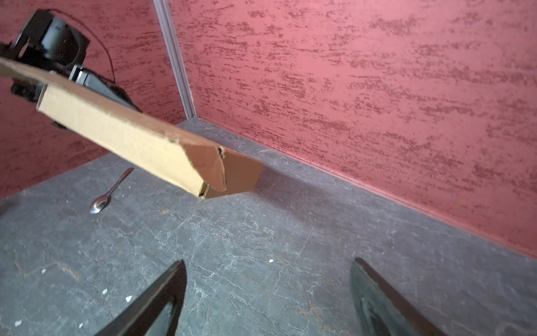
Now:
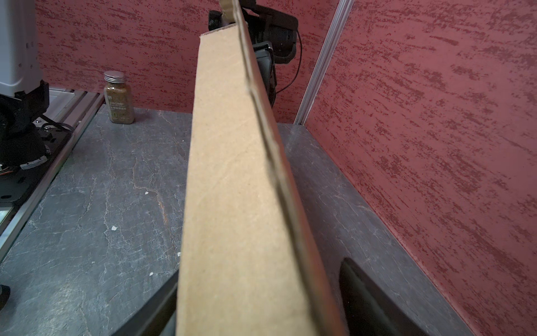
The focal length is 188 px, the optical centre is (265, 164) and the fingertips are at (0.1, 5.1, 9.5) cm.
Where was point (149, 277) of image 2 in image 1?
[80, 329]
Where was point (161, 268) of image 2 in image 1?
[90, 313]
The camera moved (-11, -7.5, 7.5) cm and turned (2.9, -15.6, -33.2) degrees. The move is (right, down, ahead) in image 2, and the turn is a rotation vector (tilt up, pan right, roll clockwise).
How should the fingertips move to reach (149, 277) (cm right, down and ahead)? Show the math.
Match in image 1: (80, 329)
Lens distortion: small
Without the rotation = (80, 329) rotated by (-2.9, 15.6, 33.2) degrees = (110, 214)
Disparity in y = 214 - 277 = -63 px
Pixels from centre = 214 - 164 = 50 px
Depth = (focal length * move down - pixels from centre * move ahead) / disparity = (188 * (-7.5) - 50 * 7.5) / (-63) = (-1410 - 375) / (-63) = -1785 / (-63) = 28.3 cm
Right of the camera ≈ -17.4 cm
Down from the camera ≈ 15.9 cm
Offset = (right, down, depth) - fingertips = (-17.4, 15.9, 28.3) - (0.1, 5.1, 9.5) = (-17.5, 10.8, 18.8) cm
Between the fingers? no
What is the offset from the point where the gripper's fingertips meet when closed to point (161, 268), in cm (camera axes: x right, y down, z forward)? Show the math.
Match in image 1: (90, 313)
Lens distortion: small
Without the rotation = (90, 313) rotated by (-2.9, 15.6, 33.2) degrees = (122, 208)
Disparity in y = 208 - 268 = -60 px
Pixels from centre = 208 - 164 = 44 px
Depth = (focal length * move down - pixels from centre * move ahead) / disparity = (188 * (-7.5) - 44 * 7.5) / (-60) = (-1410 - 330) / (-60) = -1740 / (-60) = 29.0 cm
Right of the camera ≈ -16.0 cm
Down from the camera ≈ 14.9 cm
Offset = (right, down, depth) - fingertips = (-16.0, 14.9, 29.0) - (0.1, 5.1, 9.5) = (-16.1, 9.8, 19.5) cm
Between the fingers? no
